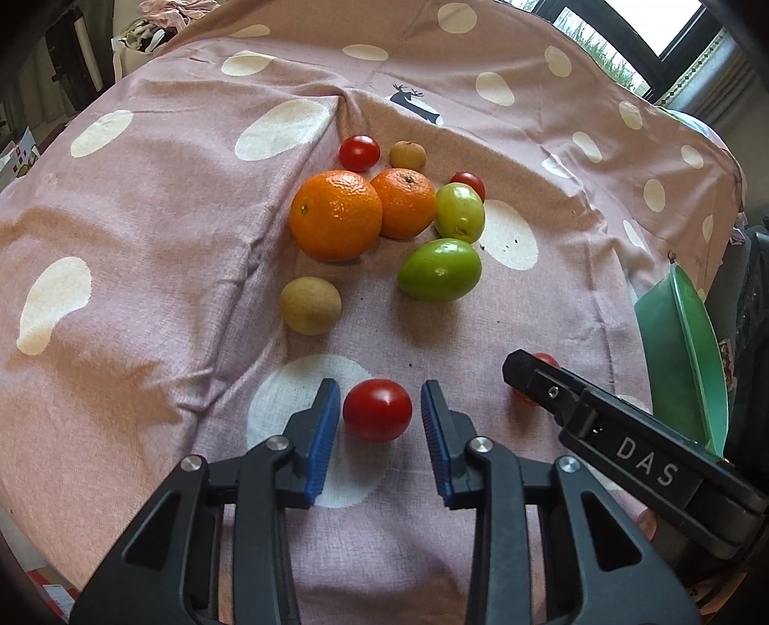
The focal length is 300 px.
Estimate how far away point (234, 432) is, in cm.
9.0
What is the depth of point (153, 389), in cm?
7.3
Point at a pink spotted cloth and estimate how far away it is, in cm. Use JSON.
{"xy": [144, 231], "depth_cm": 11.8}
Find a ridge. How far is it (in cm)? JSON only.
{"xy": [269, 226], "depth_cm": 12.0}
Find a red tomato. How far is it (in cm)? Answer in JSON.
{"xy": [377, 416], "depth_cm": 10.2}
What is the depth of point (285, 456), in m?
0.07
